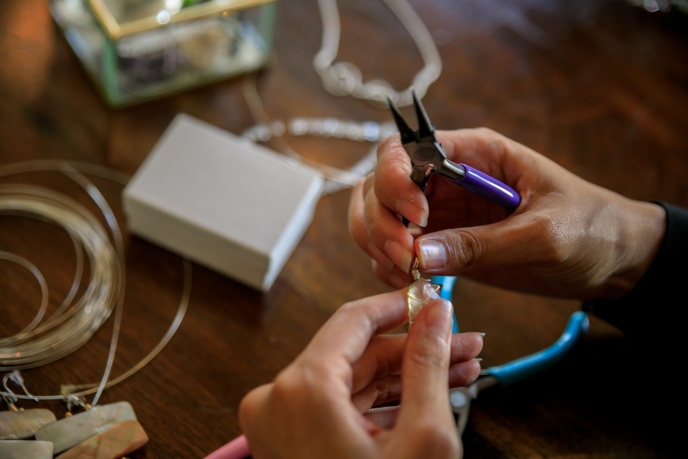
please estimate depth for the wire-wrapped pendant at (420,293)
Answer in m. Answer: It's roughly 0.310 meters from the lens.
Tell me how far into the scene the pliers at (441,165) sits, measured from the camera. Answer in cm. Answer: That's 31.3 centimeters.
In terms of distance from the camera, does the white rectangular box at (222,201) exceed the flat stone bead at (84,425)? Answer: Yes.
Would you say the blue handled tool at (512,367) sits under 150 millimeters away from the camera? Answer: No.
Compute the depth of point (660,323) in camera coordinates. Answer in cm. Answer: 37.5 centimeters, roughly.
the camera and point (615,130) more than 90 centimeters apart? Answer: No.
